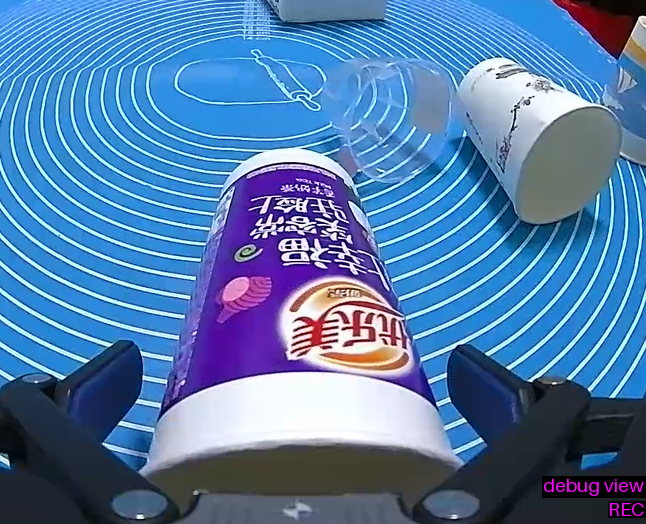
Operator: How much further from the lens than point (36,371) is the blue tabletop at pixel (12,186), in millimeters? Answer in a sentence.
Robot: The blue tabletop at pixel (12,186) is farther from the camera than point (36,371) by 62 millimetres.
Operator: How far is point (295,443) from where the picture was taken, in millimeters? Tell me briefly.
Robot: In camera coordinates, point (295,443) has a depth of 85 millimetres.
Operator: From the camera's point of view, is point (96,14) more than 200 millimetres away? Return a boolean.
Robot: True
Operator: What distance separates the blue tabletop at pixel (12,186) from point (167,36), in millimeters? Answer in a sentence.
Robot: The vector from the blue tabletop at pixel (12,186) to point (167,36) has a length of 182 millimetres.
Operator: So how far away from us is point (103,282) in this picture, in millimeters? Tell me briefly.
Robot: Along the camera's viewing axis, point (103,282) is 206 millimetres out.
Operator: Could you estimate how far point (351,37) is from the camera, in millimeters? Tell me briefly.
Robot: Point (351,37) is at a depth of 378 millimetres.
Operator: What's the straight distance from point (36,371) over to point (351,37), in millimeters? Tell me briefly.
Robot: The estimated distance from point (351,37) to point (36,371) is 321 millimetres.
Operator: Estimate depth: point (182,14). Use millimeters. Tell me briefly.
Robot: The depth of point (182,14) is 386 millimetres.
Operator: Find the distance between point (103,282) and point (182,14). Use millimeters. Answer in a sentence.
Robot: The vector from point (103,282) to point (182,14) has a length of 277 millimetres.
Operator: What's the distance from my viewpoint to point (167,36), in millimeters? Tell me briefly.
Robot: Point (167,36) lies at roughly 357 millimetres from the camera.
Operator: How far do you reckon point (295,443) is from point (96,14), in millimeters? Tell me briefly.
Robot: The straight-line distance between point (295,443) and point (96,14) is 421 millimetres.
